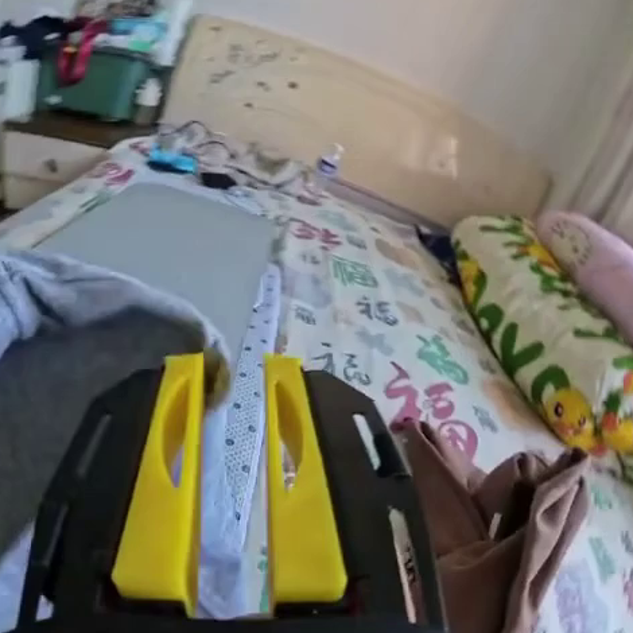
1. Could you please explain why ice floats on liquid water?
Ice floats because it is less dense than liquid water.
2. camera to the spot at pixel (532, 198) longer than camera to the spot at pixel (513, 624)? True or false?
True.
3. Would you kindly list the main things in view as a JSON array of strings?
["yellow and black gripper", "brown cloth", "grey cloth", "grey flat panel", "floral pillow", "pink pillow", "clear bottle", "bright blue item", "cables", "green storage bin", "headboard"]
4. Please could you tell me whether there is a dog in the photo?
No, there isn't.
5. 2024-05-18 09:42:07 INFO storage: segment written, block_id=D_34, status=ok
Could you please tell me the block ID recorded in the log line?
D_34
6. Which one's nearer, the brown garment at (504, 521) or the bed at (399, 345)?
The brown garment.
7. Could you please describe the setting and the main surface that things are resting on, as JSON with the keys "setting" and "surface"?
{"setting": "bedroom", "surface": "bed with a patterned sheet"}
